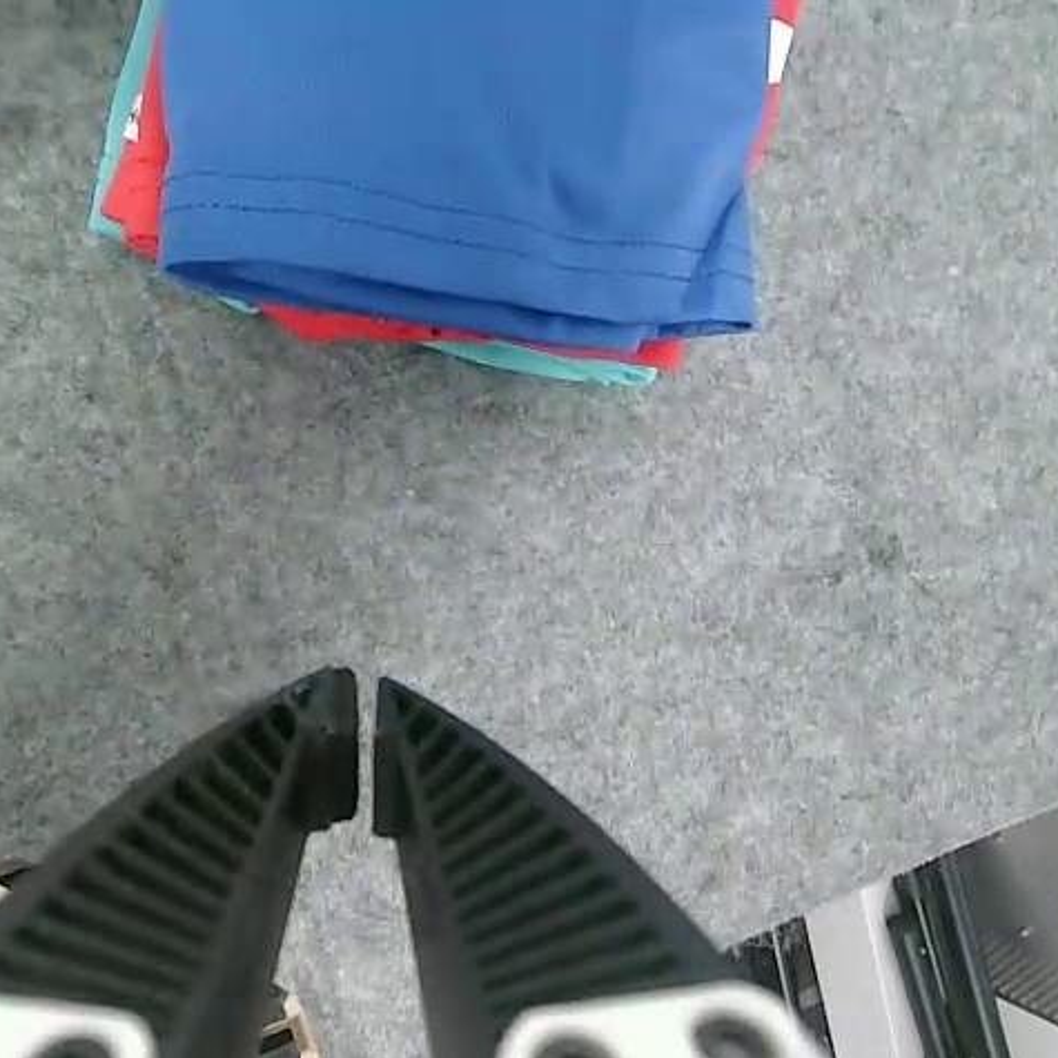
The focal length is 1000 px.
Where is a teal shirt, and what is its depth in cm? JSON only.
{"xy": [551, 368], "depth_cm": 27.2}
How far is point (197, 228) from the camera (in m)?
0.196
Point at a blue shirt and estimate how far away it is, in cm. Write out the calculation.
Position in the image: (451, 134)
Endpoints: (168, 174), (742, 174)
Size in pixels = 742 - 168 = 574 px
Physical size ≈ 13.0 cm
Depth = focal length * physical size / size in pixels = 1000 * 13.0 / 574 = 22.6 cm
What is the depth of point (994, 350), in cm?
32.8
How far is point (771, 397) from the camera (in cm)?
30.5
